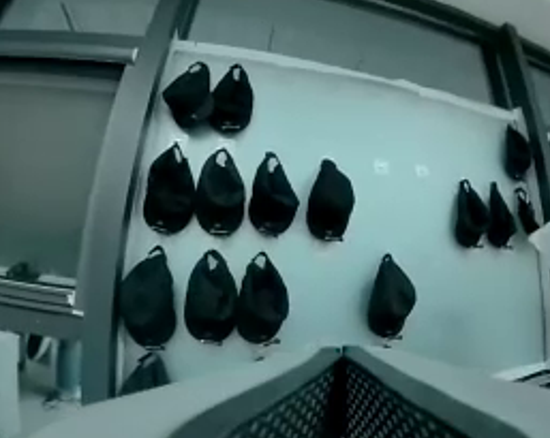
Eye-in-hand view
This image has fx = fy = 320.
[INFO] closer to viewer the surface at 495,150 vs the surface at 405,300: the surface at 405,300
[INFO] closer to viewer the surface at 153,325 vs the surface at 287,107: the surface at 153,325
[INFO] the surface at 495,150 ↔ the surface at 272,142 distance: 1.031 m
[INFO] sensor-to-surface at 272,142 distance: 1.095 m
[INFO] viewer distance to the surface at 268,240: 1.029 m
